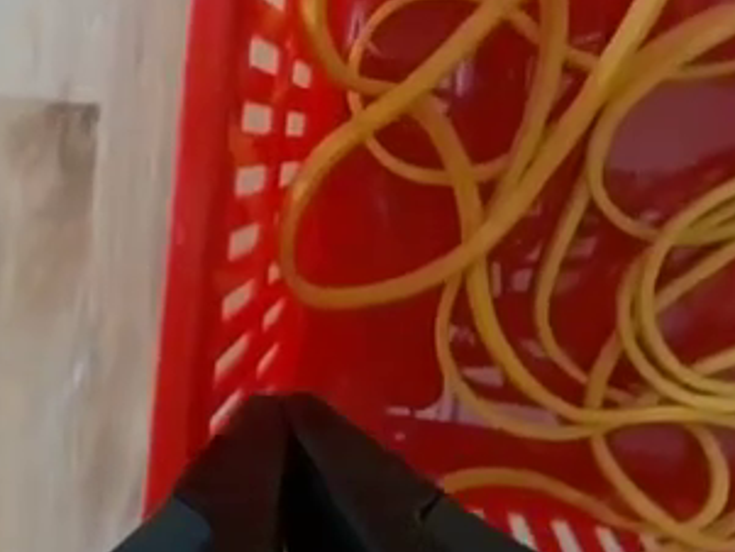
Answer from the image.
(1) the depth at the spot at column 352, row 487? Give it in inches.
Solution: Maybe 3.0 in.
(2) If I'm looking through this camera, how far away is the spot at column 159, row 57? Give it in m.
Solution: Looks like 0.128 m.
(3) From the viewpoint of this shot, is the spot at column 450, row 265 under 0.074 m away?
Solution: no
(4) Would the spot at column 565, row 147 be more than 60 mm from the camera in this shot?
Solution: yes
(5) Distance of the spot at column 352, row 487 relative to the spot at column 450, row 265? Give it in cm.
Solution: 5.0 cm or so.
